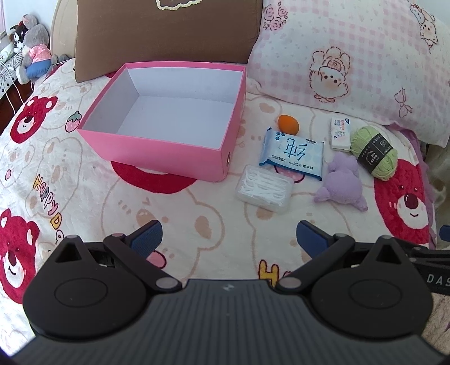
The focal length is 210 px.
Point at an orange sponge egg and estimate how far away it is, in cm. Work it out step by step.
Position in the image: (288, 123)
Edges: (277, 122), (299, 126)
Apparent span = sqrt((299 - 277)^2 + (126 - 122)^2) = 22 px
Real span: about 4.5 cm
Depth = focal length * real span / apparent span = 210 * 4.5 / 22 = 43.0 cm
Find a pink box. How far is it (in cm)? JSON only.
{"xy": [169, 152], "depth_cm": 31.2}
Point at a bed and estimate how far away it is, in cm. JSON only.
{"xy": [93, 196], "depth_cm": 36.4}
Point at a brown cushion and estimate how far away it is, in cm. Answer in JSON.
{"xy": [169, 31], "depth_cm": 45.0}
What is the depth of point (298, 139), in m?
0.389
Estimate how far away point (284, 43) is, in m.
0.402
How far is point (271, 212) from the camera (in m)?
0.347
